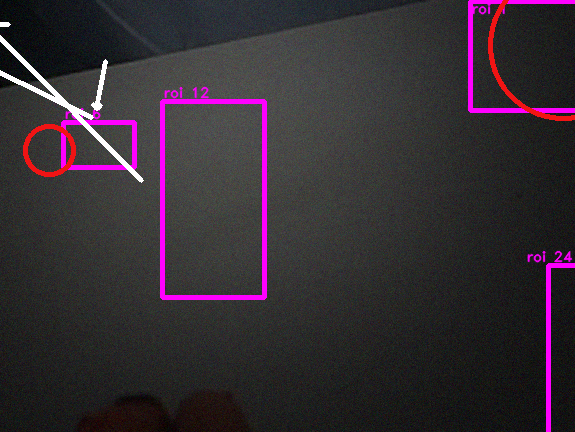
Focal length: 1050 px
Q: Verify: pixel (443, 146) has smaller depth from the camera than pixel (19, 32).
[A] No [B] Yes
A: B
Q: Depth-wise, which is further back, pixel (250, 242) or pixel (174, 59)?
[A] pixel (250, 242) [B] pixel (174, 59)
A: B
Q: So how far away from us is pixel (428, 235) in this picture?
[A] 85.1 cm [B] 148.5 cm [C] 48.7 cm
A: C
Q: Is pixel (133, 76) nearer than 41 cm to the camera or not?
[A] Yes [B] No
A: B
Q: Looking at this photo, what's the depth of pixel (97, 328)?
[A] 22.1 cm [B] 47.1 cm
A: B
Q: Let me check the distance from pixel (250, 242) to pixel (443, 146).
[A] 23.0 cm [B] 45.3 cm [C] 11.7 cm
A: C
